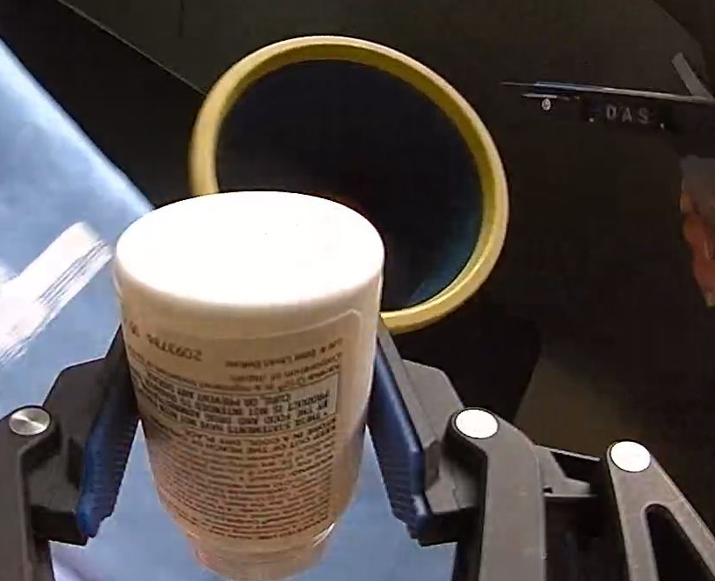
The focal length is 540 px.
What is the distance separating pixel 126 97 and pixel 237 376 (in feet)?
3.48

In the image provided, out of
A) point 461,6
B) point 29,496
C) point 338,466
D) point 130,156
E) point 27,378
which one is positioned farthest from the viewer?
point 130,156

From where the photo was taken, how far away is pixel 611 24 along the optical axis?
49.5 cm

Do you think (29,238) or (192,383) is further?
(29,238)

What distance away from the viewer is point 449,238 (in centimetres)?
43.6

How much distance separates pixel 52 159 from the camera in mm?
242

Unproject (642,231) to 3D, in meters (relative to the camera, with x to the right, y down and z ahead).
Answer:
(0.443, -0.068, 0.740)

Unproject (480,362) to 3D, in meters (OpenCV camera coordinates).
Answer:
(0.254, 0.151, 1.079)

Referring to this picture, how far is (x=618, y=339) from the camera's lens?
1.01 m

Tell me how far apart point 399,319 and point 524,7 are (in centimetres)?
42.4

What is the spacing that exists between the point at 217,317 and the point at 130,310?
18mm

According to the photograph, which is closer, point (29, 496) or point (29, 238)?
point (29, 496)

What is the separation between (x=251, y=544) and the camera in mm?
91

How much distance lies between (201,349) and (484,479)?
0.04 meters

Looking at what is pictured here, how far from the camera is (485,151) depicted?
0.40 m

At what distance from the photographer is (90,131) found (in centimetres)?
91.3

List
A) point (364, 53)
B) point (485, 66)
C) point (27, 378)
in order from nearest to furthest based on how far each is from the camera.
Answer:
point (27, 378)
point (364, 53)
point (485, 66)

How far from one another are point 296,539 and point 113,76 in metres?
1.10

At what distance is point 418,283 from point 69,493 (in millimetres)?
399

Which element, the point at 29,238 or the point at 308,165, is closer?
the point at 29,238

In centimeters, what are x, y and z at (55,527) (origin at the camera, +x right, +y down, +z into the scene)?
(-3.9, 3.5, 6.1)

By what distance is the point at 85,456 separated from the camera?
70mm

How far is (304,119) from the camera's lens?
440mm
